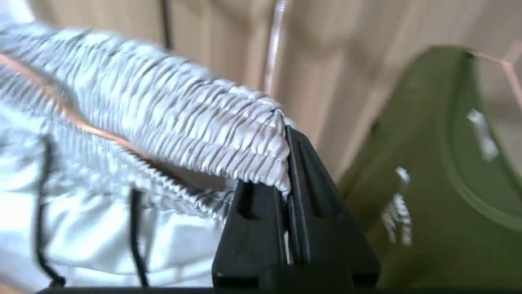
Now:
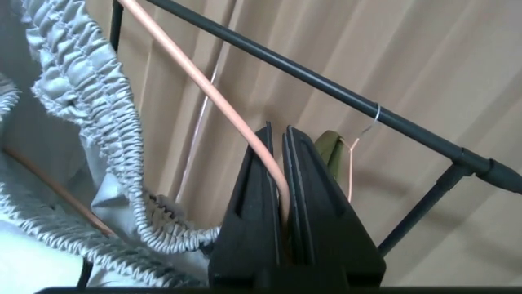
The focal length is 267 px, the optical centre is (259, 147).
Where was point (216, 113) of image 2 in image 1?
[286, 58]
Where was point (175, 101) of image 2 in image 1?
[239, 54]
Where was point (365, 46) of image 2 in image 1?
out of view
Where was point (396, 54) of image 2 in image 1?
out of view
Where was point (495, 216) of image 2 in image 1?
out of view
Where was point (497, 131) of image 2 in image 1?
out of view
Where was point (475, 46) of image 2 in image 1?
out of view
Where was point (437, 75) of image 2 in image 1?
out of view
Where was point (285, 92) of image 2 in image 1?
[369, 13]
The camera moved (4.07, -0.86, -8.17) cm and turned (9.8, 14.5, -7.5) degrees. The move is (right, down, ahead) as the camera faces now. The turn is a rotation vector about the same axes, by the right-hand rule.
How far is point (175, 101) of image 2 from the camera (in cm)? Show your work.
Match in image 1: (239, 54)
Lens distortion: small
Corrected for the turn = (239, 54) rotated by (-9.8, -14.5, 7.5) degrees = (180, 94)
Disparity in y = 94 - 101 = -7 px, too small to triangulate
Estimated depth ≈ 82.9 cm
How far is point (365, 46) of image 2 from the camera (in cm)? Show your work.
Match in image 1: out of view, so can't triangulate
Estimated depth ≈ 61.8 cm
